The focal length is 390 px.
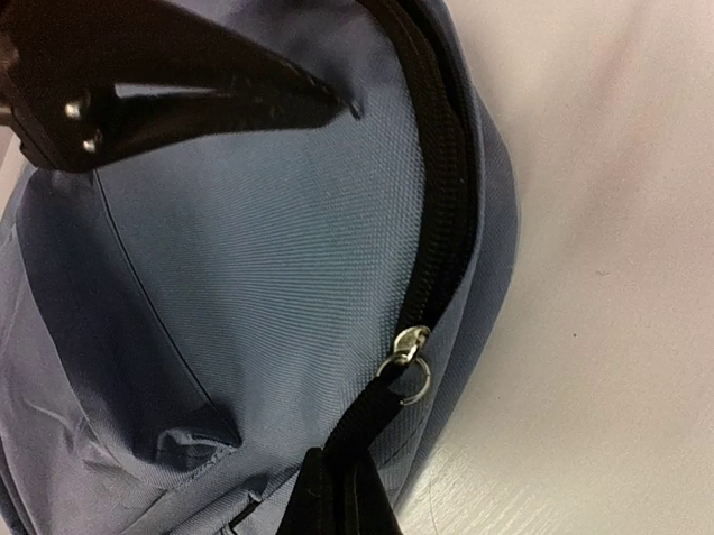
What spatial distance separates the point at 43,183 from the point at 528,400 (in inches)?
12.21

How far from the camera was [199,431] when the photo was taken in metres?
0.136

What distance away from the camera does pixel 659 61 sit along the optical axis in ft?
0.369

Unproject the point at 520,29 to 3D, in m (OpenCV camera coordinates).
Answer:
(0.072, -0.104, 0.137)

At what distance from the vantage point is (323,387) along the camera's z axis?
0.364ft

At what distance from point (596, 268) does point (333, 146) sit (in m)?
0.100

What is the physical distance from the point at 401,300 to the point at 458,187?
29 millimetres

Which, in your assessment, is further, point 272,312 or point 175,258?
point 175,258

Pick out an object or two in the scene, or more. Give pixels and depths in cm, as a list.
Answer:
- metal slider [409,348]: 8.8 cm
- black zipper pull strap [375,430]: 8.5 cm

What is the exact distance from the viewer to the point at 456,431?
0.135 metres

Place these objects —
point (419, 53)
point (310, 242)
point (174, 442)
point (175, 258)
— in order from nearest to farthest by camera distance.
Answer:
point (419, 53), point (310, 242), point (174, 442), point (175, 258)

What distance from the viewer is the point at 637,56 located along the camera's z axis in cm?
11.7

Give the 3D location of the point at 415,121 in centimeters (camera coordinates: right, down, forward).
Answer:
(1.4, -3.4, 8.6)

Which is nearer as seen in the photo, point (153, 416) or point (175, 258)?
point (153, 416)

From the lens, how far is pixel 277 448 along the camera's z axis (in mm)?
128

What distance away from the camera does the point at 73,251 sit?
185 millimetres

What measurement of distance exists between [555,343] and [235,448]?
0.417ft

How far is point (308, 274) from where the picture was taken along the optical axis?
113 mm
